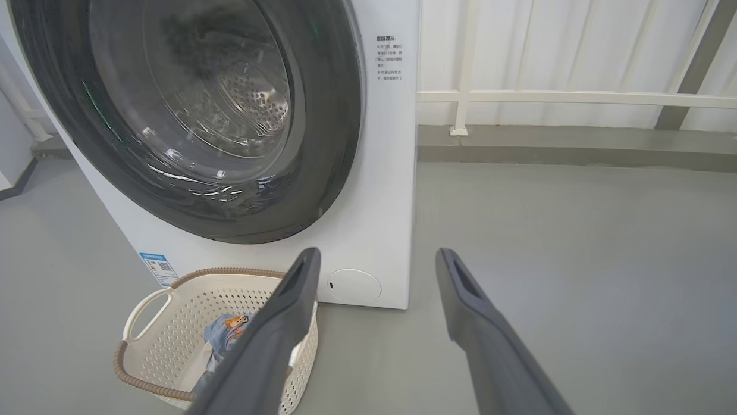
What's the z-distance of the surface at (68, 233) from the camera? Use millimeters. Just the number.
885

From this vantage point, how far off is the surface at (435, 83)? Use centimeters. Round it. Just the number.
110

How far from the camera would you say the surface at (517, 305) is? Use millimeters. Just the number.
593

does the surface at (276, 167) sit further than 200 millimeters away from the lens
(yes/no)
Yes

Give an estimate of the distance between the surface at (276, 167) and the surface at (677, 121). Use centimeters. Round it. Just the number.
153

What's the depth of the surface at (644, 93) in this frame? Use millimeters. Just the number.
982

